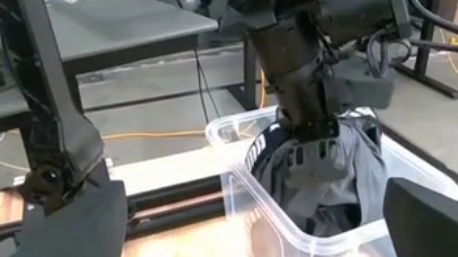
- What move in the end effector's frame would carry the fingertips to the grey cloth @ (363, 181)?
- right by 13.3 centimetres, down by 15.4 centimetres, forward by 29.1 centimetres
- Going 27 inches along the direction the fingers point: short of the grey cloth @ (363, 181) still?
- nope
